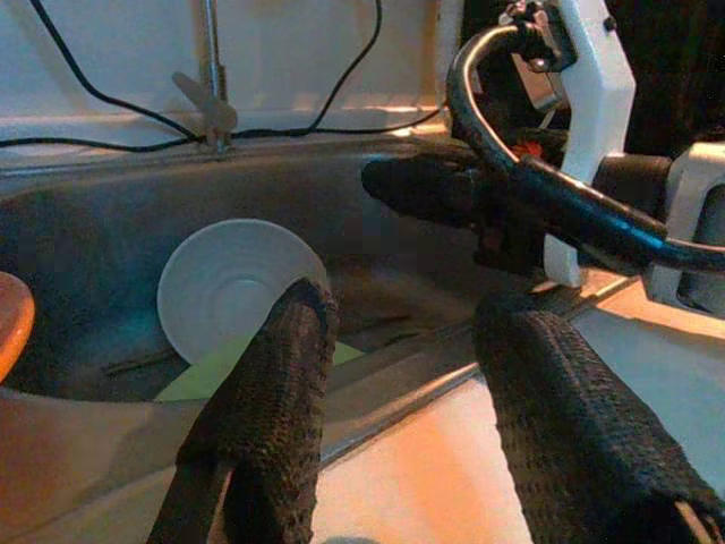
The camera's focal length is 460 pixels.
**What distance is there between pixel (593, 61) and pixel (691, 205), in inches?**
about 2.3 in

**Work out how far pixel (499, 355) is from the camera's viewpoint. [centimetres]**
about 8.3 cm

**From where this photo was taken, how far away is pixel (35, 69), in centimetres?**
about 43.0 cm

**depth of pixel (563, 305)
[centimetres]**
about 19.7 cm

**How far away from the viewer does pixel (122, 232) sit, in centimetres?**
about 44.3 cm

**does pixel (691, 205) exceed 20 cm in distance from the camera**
no

